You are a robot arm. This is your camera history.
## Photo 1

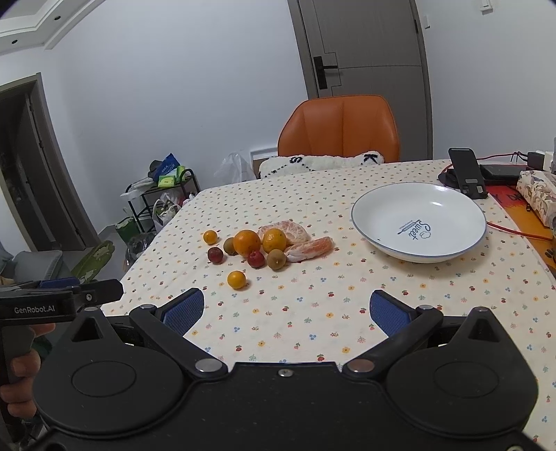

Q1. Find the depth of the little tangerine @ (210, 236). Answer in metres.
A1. 0.451

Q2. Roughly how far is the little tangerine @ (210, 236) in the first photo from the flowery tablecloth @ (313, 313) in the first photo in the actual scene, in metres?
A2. 0.247

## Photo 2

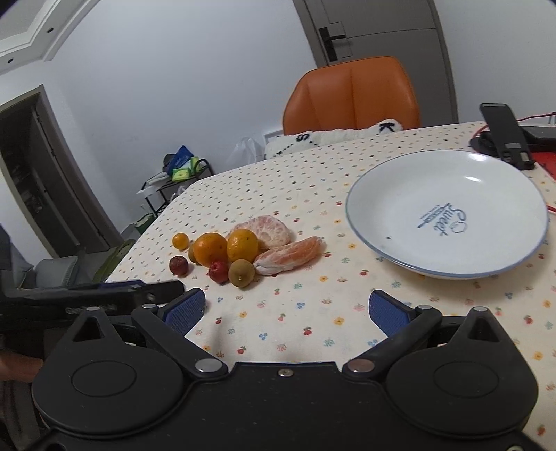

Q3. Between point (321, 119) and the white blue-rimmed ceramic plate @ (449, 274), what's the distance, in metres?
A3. 0.804

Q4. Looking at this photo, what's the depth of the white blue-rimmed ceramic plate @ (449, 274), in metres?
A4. 0.145

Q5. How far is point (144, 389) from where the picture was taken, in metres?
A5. 0.042

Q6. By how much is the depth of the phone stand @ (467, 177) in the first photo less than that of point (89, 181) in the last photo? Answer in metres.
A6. 1.707

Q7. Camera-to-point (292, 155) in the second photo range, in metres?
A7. 0.541

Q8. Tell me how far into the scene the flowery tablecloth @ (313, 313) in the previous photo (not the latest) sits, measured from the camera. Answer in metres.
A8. 0.288

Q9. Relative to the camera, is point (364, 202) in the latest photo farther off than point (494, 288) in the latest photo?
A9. yes

